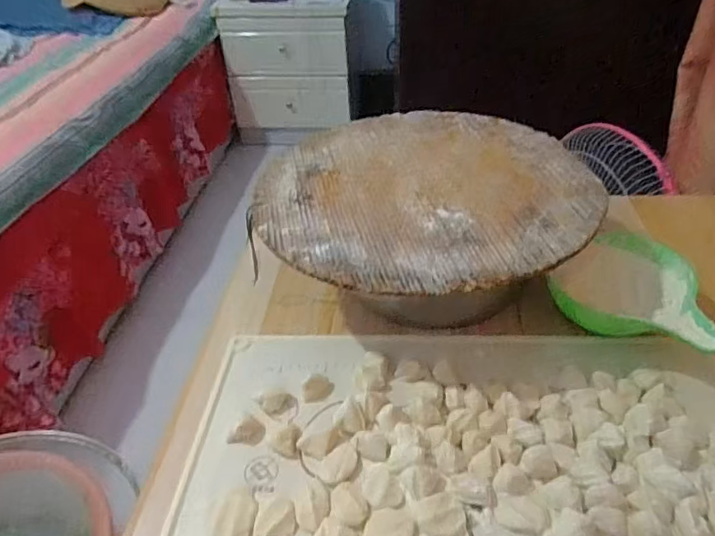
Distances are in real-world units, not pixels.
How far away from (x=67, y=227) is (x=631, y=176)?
111.2cm

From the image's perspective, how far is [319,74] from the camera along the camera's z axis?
2017 millimetres

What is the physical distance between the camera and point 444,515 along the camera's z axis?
41.4 cm

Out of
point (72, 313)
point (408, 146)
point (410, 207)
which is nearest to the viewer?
point (410, 207)

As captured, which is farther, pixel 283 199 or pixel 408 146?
pixel 408 146

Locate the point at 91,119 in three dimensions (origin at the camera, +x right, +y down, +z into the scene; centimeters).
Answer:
(-59.8, -33.2, 126.7)

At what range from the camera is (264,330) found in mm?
610

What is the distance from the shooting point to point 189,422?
51.3 centimetres

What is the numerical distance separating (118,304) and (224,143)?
0.983 meters

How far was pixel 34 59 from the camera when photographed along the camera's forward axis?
152.5 cm

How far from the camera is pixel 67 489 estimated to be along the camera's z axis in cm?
65.8

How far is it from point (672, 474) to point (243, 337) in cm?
43.2

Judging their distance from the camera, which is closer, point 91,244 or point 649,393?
point 649,393

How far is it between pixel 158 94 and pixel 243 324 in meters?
1.139

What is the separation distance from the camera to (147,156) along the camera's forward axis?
1.476 metres

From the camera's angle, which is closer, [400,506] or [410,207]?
[400,506]

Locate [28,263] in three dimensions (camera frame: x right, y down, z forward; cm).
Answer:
(-63.2, -0.6, 106.8)

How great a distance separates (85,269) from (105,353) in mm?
211

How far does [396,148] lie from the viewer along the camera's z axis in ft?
2.127

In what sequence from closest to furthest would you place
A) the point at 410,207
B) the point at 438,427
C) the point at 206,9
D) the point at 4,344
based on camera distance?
the point at 438,427 → the point at 410,207 → the point at 4,344 → the point at 206,9

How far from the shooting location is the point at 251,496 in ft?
1.454

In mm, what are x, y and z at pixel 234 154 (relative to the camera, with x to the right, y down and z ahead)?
(-484, -446, 2180)

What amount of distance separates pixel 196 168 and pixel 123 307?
22.20 inches
